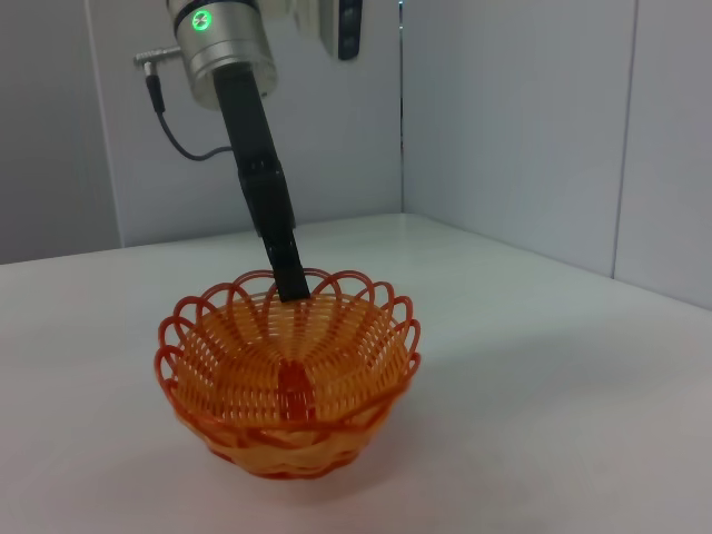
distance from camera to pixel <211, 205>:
864 mm
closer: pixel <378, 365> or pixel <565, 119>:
Pixel <378, 365>
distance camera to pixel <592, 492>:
330 mm
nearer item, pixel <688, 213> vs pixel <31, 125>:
Pixel <688, 213>
